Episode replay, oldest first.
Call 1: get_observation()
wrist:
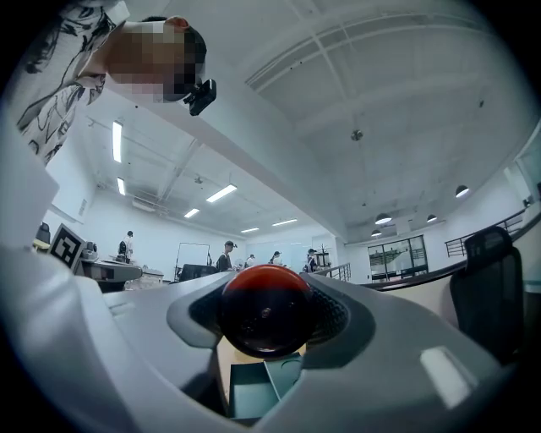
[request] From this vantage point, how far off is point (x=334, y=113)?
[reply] Roughly 1.90 m
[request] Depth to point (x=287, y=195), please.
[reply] Roughly 1.89 m
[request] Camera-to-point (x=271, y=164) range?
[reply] Roughly 1.46 m
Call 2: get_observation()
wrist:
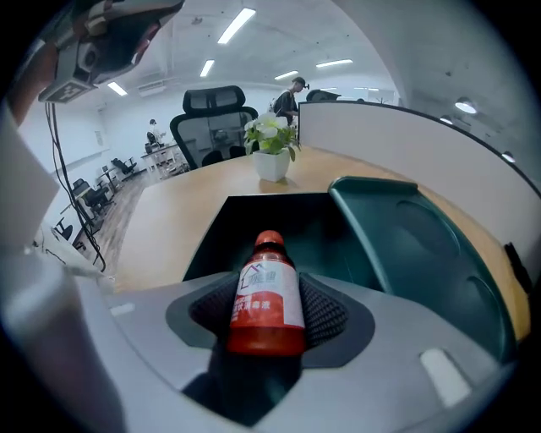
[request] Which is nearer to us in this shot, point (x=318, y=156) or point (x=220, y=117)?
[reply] Point (x=318, y=156)
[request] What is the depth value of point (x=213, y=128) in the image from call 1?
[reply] Roughly 0.87 m
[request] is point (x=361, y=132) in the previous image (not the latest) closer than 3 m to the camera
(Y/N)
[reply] Y
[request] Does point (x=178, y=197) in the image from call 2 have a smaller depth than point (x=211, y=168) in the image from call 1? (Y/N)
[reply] Y
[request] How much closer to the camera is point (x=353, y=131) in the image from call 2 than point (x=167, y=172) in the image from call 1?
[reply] 2.60 m
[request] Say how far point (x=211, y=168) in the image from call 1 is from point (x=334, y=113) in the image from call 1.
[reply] Roughly 3.20 m
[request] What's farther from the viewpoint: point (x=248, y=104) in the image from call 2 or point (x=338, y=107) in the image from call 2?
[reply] Point (x=248, y=104) in the image from call 2
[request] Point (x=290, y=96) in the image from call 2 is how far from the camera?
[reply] Roughly 1.45 m
